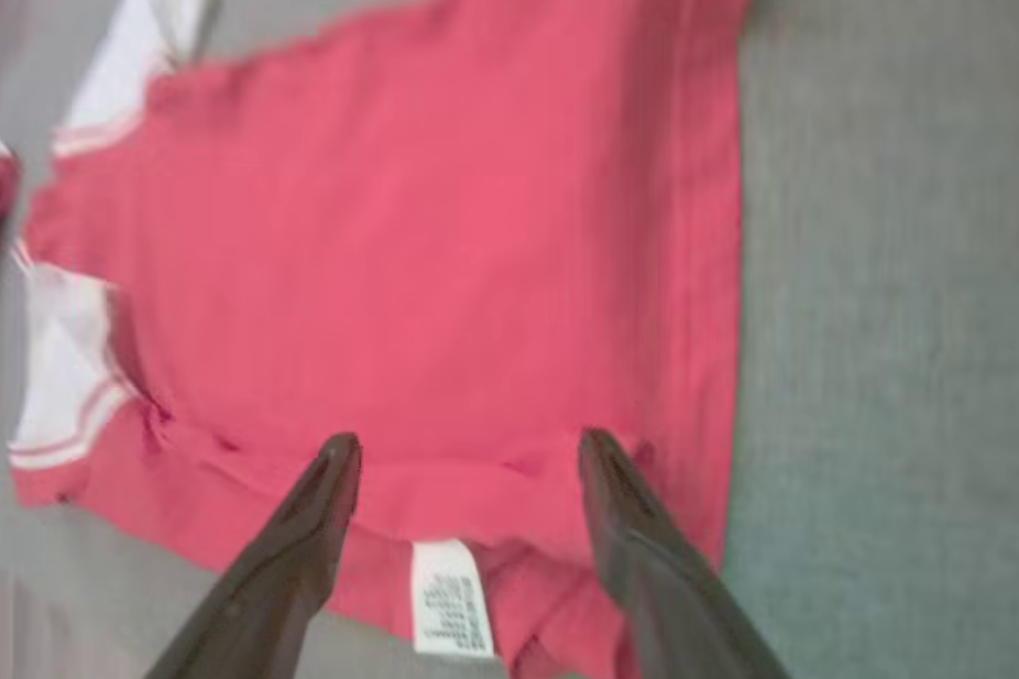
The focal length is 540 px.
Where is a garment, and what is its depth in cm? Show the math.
Location: (415, 240)
Edges: (359, 618), (388, 7)
Apparent size = √((388 − 359)² + (618 − 7)²) = 612 px
Real size ≈ 22.9 cm
Depth = focal length × real size / apparent size = 540 × 22.9 / 612 = 20.2 cm
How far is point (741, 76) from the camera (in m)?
0.14
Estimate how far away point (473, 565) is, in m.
0.15
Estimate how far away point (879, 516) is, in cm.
13.0
